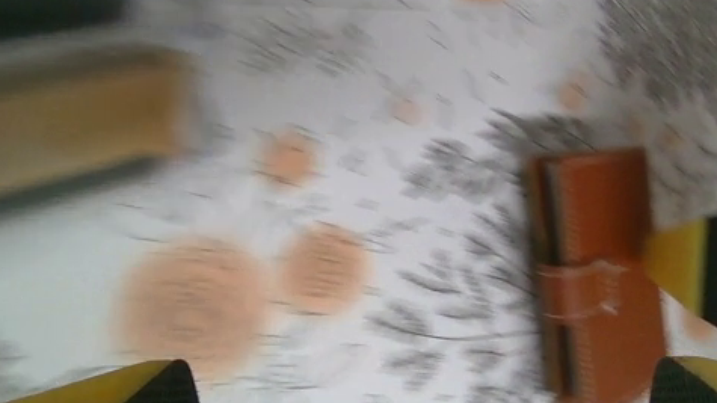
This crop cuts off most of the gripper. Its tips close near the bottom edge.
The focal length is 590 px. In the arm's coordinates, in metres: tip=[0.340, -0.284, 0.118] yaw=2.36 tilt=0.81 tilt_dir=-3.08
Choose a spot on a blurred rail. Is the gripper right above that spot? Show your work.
Blurred rail: at (44, 127)
Going straight down, the gripper lands at: (231, 322)
Offset right in the image ~ -0.052 m
Offset up in the image ~ 0.048 m
Image right, in the arm's axes = (cos(yaw), sin(yaw)) = (cos(2.36), sin(2.36)) = (-0.710, 0.704)
Image up, in the arm's axes = (-sin(yaw), cos(yaw)) = (-0.704, -0.710)
Move = offset right * image right + offset up * image up = -0.052 * (-0.710, 0.704) + 0.048 * (-0.704, -0.710) = (0.003, -0.071) m
Goal = tip + move = (0.340, -0.284) + (0.003, -0.071) = (0.343, -0.355) m
Length of the move = sqrt(0.003**2 + (-0.071)**2) = 0.071 m
Lined up (within 0.02 m)? 0.071 >= 0.02, so no
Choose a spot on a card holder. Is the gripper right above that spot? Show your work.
Card holder: at (600, 276)
Going straight down, the gripper lands at: (231, 322)
Offset right in the image ~ 0.138 m
Offset up in the image ~ 0.009 m
Image right, in the arm's axes = (cos(yaw), sin(yaw)) = (cos(2.36), sin(2.36)) = (-0.710, 0.704)
Image up, in the arm's axes = (-sin(yaw), cos(yaw)) = (-0.704, -0.710)
Move = offset right * image right + offset up * image up = 0.138 * (-0.710, 0.704) + 0.009 * (-0.704, -0.710) = (-0.104, 0.091) m
Goal = tip + move = (0.340, -0.284) + (-0.104, 0.091) = (0.236, -0.193) m
Length of the move = sqrt((-0.104)**2 + 0.091**2) = 0.138 m
Lined up (within 0.02 m)? 0.138 >= 0.02, so no
